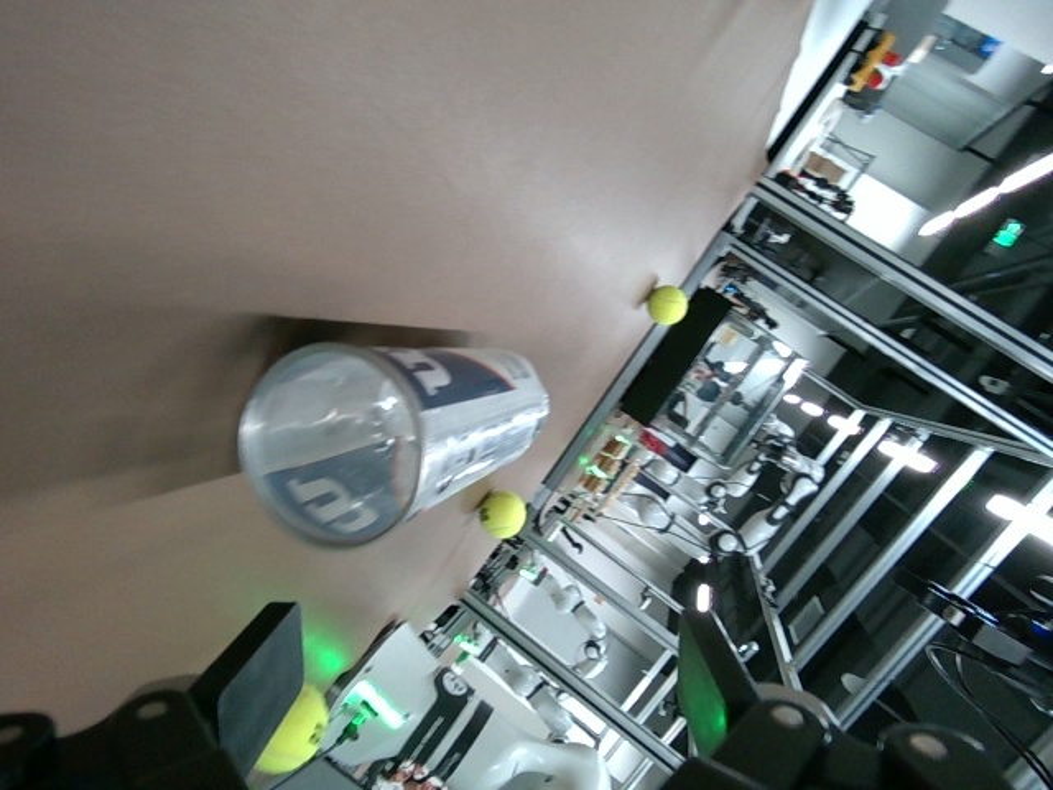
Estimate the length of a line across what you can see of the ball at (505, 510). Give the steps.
Actual size ≈ 6.5 cm
Edge pixels: (487, 529), (519, 497)
Size in the image = √((519 − 487)² + (529 − 497)²) = 45 px
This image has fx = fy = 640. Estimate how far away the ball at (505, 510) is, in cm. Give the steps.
Distance from the camera = focal length × actual size / size in the image = 640 × 6.5 / 45 = 92.4 cm
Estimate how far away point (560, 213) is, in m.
0.414
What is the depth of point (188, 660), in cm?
33.9
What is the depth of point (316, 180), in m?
0.195
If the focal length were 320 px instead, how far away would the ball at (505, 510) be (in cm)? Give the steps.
Distance from the camera = focal length × actual size / size in the image = 320 × 6.5 / 45 = 46.2 cm
